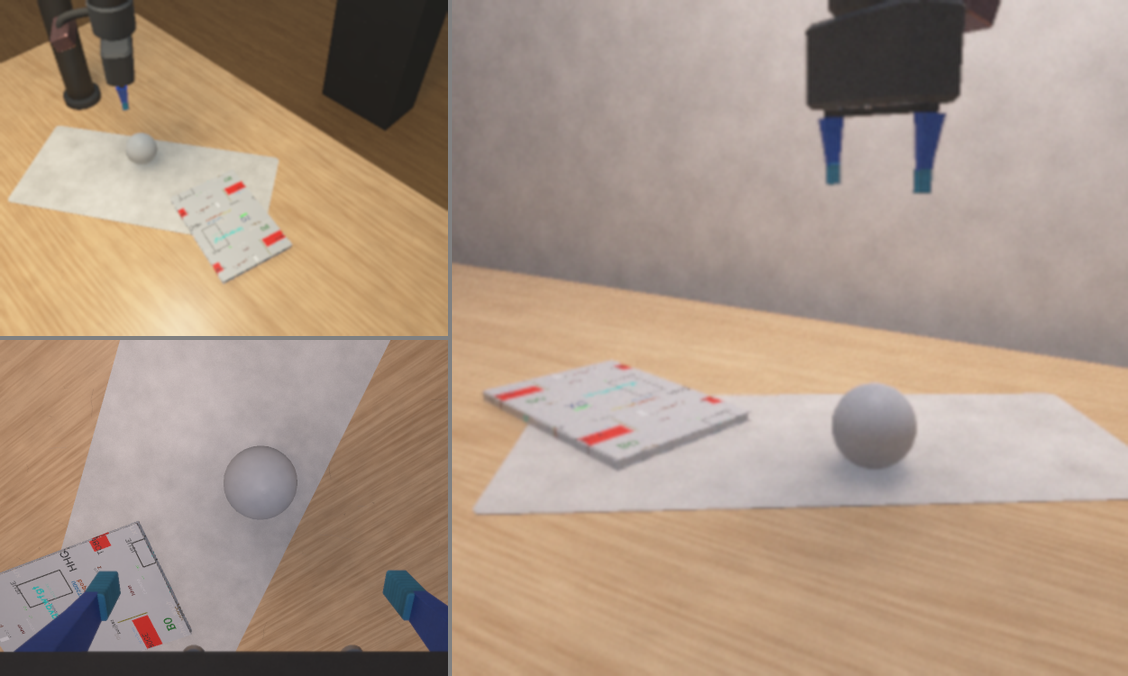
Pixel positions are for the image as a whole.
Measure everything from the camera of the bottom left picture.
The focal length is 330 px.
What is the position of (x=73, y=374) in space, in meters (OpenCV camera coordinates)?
(-0.140, -0.124, 0.308)

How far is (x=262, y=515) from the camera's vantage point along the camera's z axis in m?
0.286

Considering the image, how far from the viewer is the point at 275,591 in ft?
1.230

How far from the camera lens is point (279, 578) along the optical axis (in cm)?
37.0

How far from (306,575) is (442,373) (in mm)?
236

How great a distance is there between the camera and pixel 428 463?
1.092ft

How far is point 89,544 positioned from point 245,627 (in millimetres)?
198

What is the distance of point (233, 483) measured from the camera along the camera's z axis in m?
0.281

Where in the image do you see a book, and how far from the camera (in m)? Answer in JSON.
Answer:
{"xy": [68, 576], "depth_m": 0.357}

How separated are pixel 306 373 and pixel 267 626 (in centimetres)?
27.7

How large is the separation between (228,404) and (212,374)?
0.030 meters

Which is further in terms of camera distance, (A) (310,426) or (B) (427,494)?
(B) (427,494)

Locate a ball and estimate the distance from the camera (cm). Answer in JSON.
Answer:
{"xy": [259, 482], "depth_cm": 27.0}

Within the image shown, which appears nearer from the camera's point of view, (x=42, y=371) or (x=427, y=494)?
(x=42, y=371)

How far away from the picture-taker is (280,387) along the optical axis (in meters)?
0.310

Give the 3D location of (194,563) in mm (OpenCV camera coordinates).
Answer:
(-31, 61, 363)

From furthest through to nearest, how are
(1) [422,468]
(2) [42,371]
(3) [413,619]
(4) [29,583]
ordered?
(4) [29,583]
(1) [422,468]
(2) [42,371]
(3) [413,619]

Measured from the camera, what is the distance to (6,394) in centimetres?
31.3

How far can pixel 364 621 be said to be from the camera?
0.387 metres
